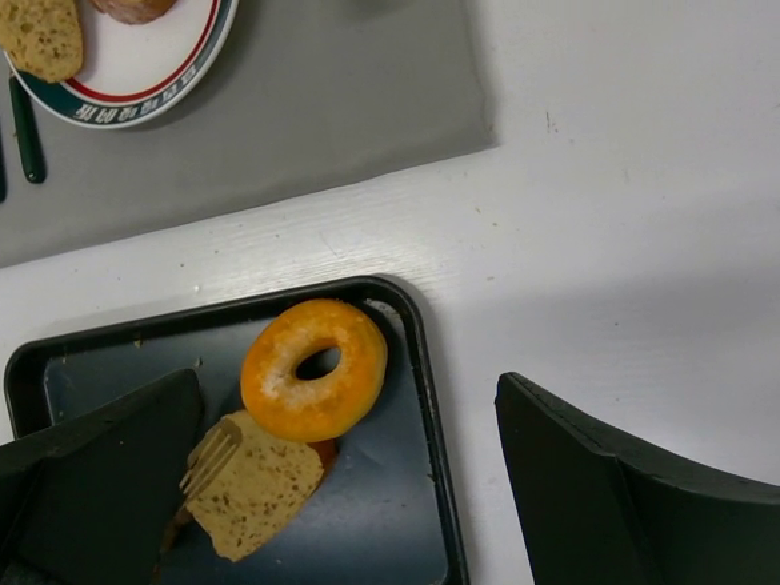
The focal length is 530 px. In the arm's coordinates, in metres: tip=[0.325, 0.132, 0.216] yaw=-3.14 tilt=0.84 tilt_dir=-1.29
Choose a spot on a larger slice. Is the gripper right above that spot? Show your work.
Larger slice: at (38, 32)
Spot straight below the gripper: (448, 326)
Gap right in the picture ≈ -0.276 m
Gap up in the picture ≈ 0.198 m
Picture right, in the arm's axes = (cos(yaw), sin(yaw)) = (cos(-3.14), sin(-3.14)) = (-1.000, -0.002)
Picture up, in the arm's axes = (-sin(yaw), cos(yaw)) = (0.002, -1.000)
Move = gap right × picture right + gap up × picture up = -0.276 × (-1.000, -0.002) + 0.198 × (0.002, -1.000) = (0.276, -0.197) m
Target = tip + move = (0.325, 0.132) + (0.276, -0.197) = (0.601, -0.065) m
Distance to move = √(0.276² + (-0.197)²) = 0.339 m
Lined up (within 0.02 m)? 0.339 ≥ 0.02, so no
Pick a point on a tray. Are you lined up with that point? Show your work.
Tray: at (370, 563)
Spot straight below the gripper: (448, 326)
Gap right in the picture ≈ -0.052 m
Gap up in the picture ≈ -0.170 m
Picture right, in the arm's axes = (cos(yaw), sin(yaw)) = (cos(-3.14), sin(-3.14)) = (-1.000, -0.002)
Picture up, in the arm's axes = (-sin(yaw), cos(yaw)) = (0.002, -1.000)
Move = gap right × picture right + gap up × picture up = -0.052 × (-1.000, -0.002) + (-0.170) × (0.002, -1.000) = (0.052, 0.170) m
Target = tip + move = (0.325, 0.132) + (0.052, 0.170) = (0.377, 0.302) m
Distance to move = √(0.052² + 0.170²) = 0.178 m
Lined up (within 0.02 m)? 0.178 ≥ 0.02, so no
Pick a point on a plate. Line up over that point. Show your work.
Plate: at (142, 67)
Spot straight below the gripper: (448, 326)
Gap right in the picture ≈ -0.215 m
Gap up in the picture ≈ 0.178 m
Picture right, in the arm's axes = (cos(yaw), sin(yaw)) = (cos(-3.14), sin(-3.14)) = (-1.000, -0.002)
Picture up, in the arm's axes = (-sin(yaw), cos(yaw)) = (0.002, -1.000)
Move = gap right × picture right + gap up × picture up = -0.215 × (-1.000, -0.002) + 0.178 × (0.002, -1.000) = (0.215, -0.178) m
Target = tip + move = (0.325, 0.132) + (0.215, -0.178) = (0.540, -0.046) m
Distance to move = √(0.215² + (-0.178)²) = 0.279 m
Lined up before moving (within 0.02 m)? 0.279 ≥ 0.02, so no
